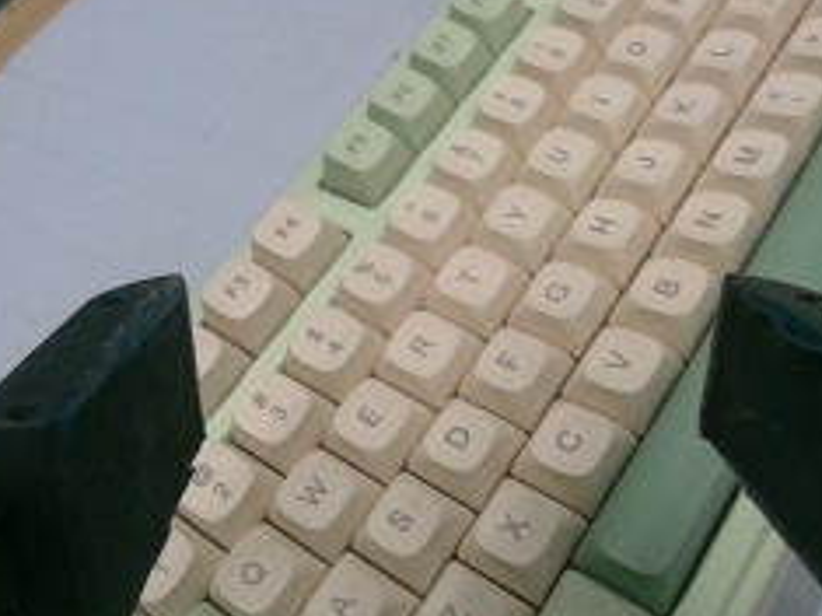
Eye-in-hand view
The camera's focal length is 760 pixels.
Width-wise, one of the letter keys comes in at 17 millimeters.
